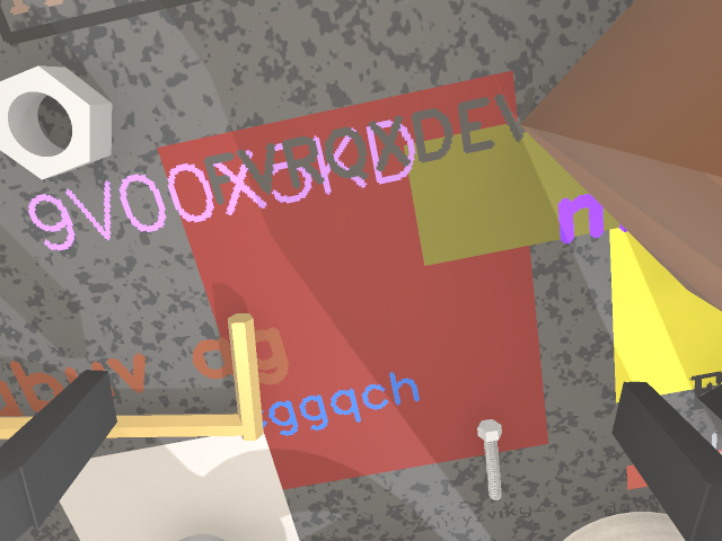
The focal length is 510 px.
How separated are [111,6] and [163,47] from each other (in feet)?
0.03

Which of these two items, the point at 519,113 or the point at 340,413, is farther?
the point at 340,413

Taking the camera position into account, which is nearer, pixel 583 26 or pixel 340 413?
pixel 583 26

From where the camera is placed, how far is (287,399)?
0.11 meters

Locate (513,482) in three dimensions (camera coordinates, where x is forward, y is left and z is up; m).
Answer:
(0.123, -0.037, -0.051)

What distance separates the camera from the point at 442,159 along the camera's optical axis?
9.6 centimetres

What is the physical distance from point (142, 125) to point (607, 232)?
0.298 ft

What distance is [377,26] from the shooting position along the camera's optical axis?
0.09m

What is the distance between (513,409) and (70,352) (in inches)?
3.84

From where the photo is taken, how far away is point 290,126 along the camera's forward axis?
9.3 centimetres

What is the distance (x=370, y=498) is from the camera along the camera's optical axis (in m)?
0.12

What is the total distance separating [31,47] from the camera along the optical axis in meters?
0.09

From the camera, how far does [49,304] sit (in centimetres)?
10.5

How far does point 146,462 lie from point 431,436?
67 millimetres

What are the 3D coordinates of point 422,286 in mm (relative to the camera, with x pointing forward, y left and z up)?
(105, -13, -3)

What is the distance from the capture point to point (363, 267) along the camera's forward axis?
0.338 ft
